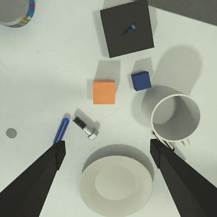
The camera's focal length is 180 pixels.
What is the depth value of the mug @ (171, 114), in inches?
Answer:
15.6 inches
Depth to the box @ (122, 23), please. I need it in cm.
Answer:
30.3 centimetres
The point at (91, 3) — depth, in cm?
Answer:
33.5 centimetres
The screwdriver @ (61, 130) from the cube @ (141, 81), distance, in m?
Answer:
0.200 metres
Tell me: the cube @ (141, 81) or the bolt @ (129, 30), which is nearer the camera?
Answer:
The bolt
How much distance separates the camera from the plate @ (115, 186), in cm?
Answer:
44.6 centimetres
